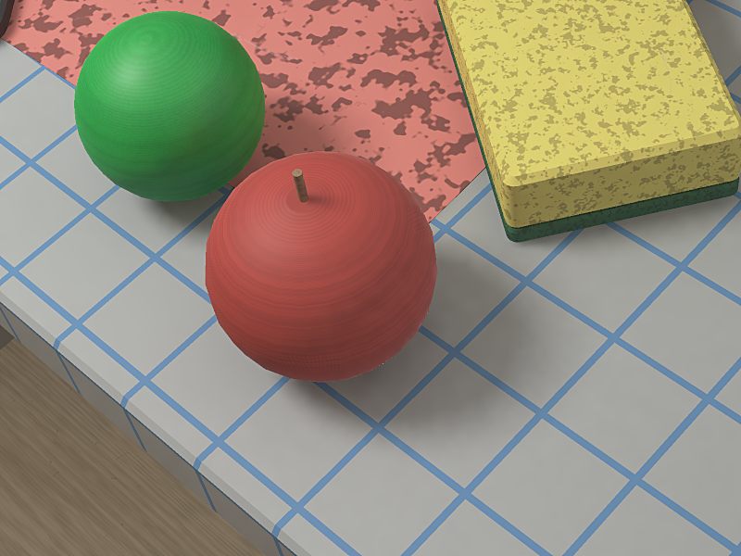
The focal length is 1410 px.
Please tell me the depth of the spot at pixel (259, 72) as seen from the camera.
about 46.9 centimetres
Estimate the distance from the camera to the spot at pixel (580, 53).
about 41.6 centimetres
How much distance separates the camera from the ball seen at (169, 106)?
about 39.6 centimetres
Estimate how far from the lens the spot at pixel (670, 93) is.
about 40.3 centimetres
